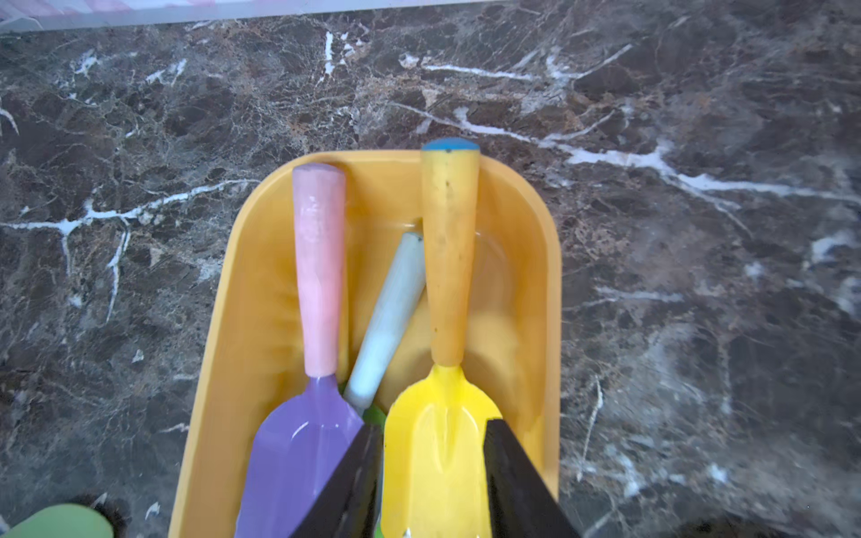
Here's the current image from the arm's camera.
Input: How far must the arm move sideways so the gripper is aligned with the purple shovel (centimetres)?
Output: Close to 6.4 cm left.
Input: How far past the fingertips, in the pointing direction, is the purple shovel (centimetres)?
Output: Roughly 4.1 cm.
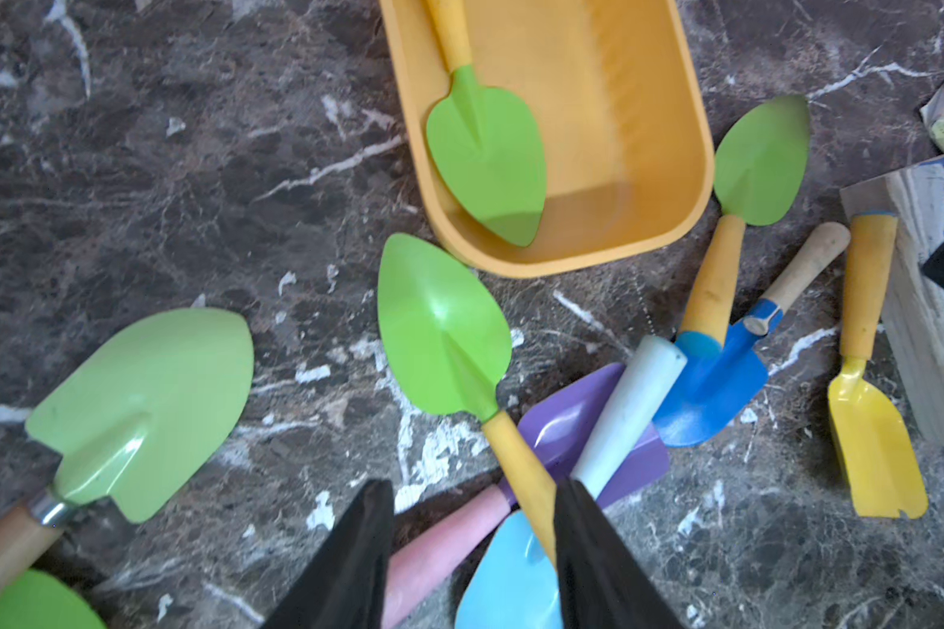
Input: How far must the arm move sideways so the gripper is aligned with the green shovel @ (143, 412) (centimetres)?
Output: Close to 16.5 cm left.
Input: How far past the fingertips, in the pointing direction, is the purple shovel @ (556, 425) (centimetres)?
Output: Roughly 11.5 cm.
